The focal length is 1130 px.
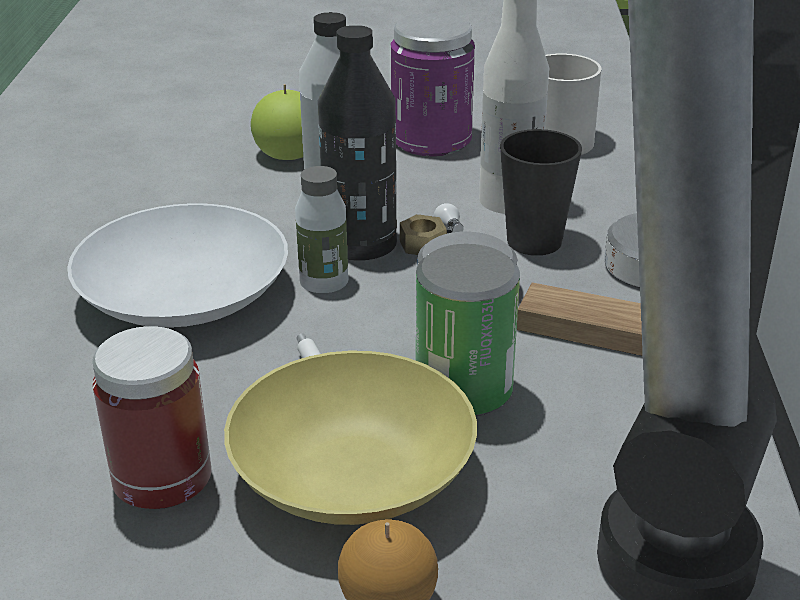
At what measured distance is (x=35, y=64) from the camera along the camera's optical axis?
1.422 m

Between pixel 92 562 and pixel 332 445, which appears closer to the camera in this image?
pixel 92 562

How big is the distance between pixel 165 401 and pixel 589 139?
64.3 centimetres

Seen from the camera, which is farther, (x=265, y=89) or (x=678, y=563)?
(x=265, y=89)

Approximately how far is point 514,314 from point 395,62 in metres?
0.443

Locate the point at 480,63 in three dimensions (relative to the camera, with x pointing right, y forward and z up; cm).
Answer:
(10.1, 141.6, 29.6)

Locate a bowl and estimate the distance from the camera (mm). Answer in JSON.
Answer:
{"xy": [350, 436], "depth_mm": 815}

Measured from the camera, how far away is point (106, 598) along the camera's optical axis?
695 millimetres

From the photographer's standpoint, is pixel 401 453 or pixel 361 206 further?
pixel 361 206

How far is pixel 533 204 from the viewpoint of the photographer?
39.15 inches

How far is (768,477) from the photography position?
78.2 centimetres

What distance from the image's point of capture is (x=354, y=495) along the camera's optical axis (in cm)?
76.4

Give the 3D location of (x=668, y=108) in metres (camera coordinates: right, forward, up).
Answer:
(0.127, 0.536, 0.091)

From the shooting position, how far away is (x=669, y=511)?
25.32 inches

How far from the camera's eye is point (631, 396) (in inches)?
33.77

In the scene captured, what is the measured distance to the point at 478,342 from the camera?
79.7 centimetres

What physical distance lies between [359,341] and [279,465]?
166 mm

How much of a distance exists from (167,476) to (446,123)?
1.853 feet
